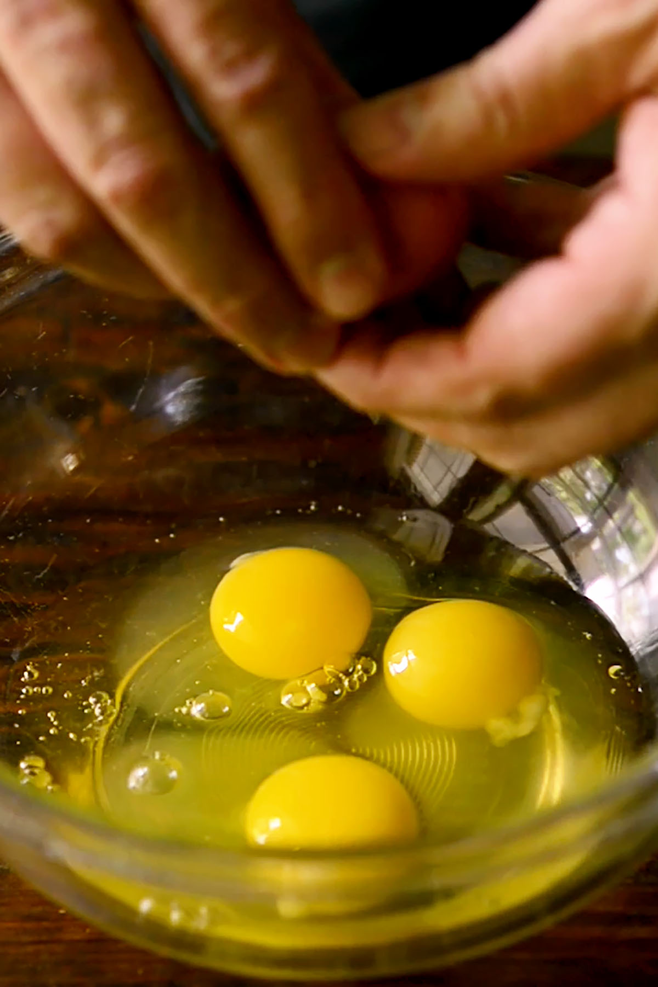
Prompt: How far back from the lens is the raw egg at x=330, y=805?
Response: It's about 0.345 m away.

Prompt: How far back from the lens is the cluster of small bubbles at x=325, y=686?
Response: It's about 0.399 m away.

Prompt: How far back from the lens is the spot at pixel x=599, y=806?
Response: It's about 0.272 m away.

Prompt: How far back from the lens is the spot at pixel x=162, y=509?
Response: It's about 0.436 m away.

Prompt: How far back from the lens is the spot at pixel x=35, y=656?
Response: It's about 0.396 m away.

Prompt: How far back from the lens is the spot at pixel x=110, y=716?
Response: It's about 0.391 m away.

